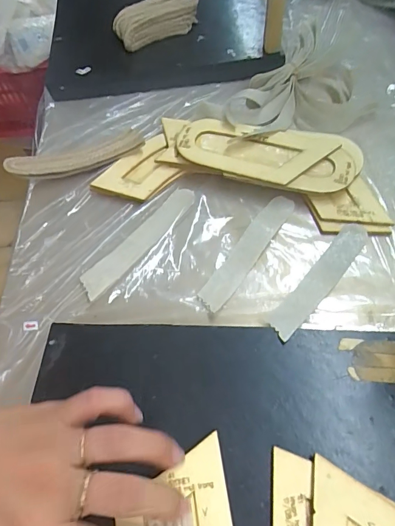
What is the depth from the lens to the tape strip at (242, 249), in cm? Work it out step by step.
Edge pixels: (288, 198), (206, 307)
Real span across the line of sight ~ 12.6 cm
Span in the image = sqrt((288 - 206)**2 + (307 - 198)**2) = 136 px
Focal length ~ 410 px
Distance from the camera = focal length * real span / span in the image = 410 * 12.6 / 136 = 38.0 cm
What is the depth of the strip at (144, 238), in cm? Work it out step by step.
Edge pixels: (85, 291), (193, 192)
Real span across the line of sight ~ 13.9 cm
Span in the image = sqrt((193 - 85)**2 + (291 - 192)**2) = 147 px
Distance from the camera = focal length * real span / span in the image = 410 * 13.9 / 147 = 38.8 cm
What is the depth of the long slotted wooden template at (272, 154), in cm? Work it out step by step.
Edge pixels: (176, 144), (362, 169)
Real span across the line of sight ~ 19.1 cm
Span in the image = sqrt((362 - 176)**2 + (169 - 144)**2) = 188 px
Distance from the camera = focal length * real span / span in the image = 410 * 19.1 / 188 = 41.7 cm
